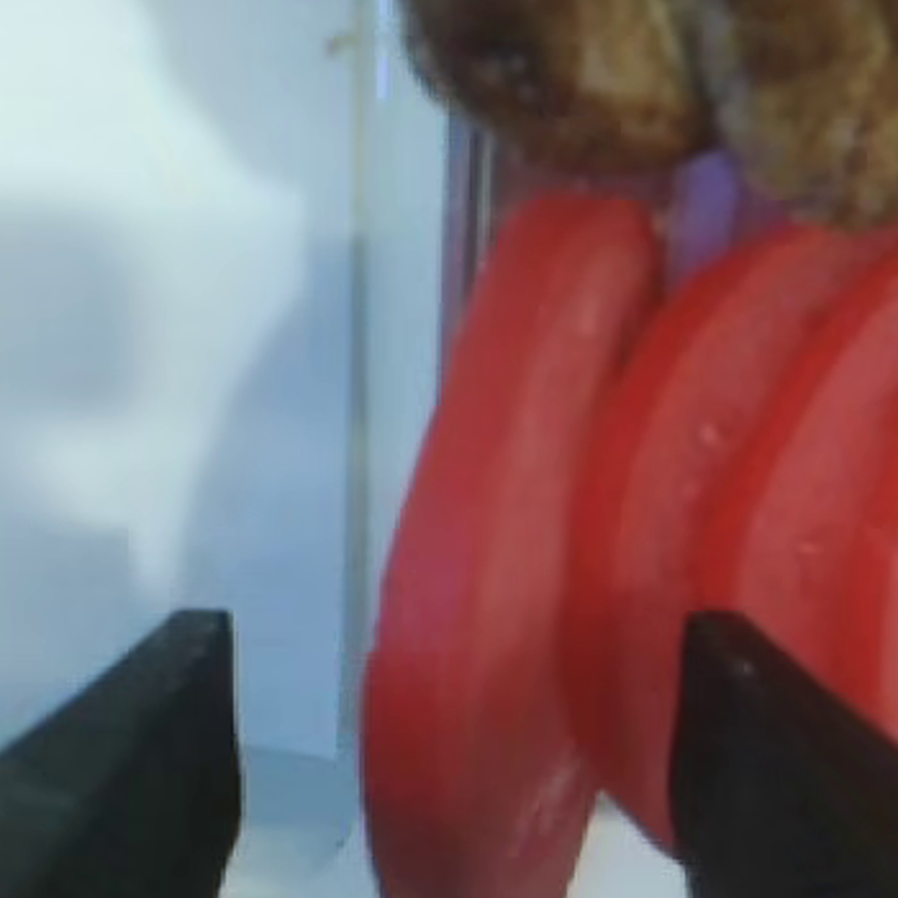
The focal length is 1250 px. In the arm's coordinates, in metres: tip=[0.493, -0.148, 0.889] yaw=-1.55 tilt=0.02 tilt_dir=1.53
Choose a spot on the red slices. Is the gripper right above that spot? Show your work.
Red slices: pixel (496, 617)
Spot straight below the gripper: (461, 796)
Gap right in the picture: about 0.003 m
Gap up in the picture: about 0.023 m
Picture right, in the arm's axes = (cos(yaw), sin(yaw)) = (cos(-1.55), sin(-1.55)) = (0.021, -1.000)
Picture up, in the arm's axes = (-sin(yaw), cos(yaw)) = (1.000, 0.021)
Move = gap right * picture right + gap up * picture up = 0.003 * (0.021, -1.000) + 0.023 * (1.000, 0.021) = (0.023, -0.003) m
Goal = tip + move = (0.493, -0.148) + (0.023, -0.003) = (0.516, -0.151) m
Distance to move = sqrt(0.023^2 + (-0.003)^2) = 0.023 m
Lined up (within 0.02 m)? 0.023 >= 0.02, so no
